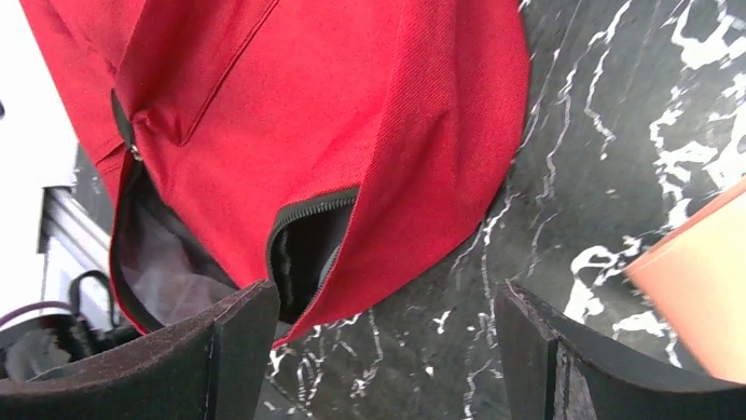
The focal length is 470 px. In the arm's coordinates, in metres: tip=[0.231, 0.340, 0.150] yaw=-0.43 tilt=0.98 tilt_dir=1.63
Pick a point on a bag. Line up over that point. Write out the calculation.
Bag: at (314, 100)
Spot straight below the gripper: (530, 257)
Error right in the picture ~ -0.122 m
Error up in the picture ~ 0.094 m
Picture right, in the arm's axes = (cos(yaw), sin(yaw)) = (cos(-0.43), sin(-0.43)) = (0.909, -0.417)
Picture up, in the arm's axes = (-sin(yaw), cos(yaw)) = (0.417, 0.909)
Move = error right * picture right + error up * picture up = -0.122 * (0.909, -0.417) + 0.094 * (0.417, 0.909) = (-0.072, 0.136) m
Goal = tip + move = (0.231, 0.340) + (-0.072, 0.136) = (0.159, 0.476) m
Distance to move = sqrt((-0.072)**2 + 0.136**2) = 0.154 m
Already lined up (within 0.02 m)? 0.154 >= 0.02, so no
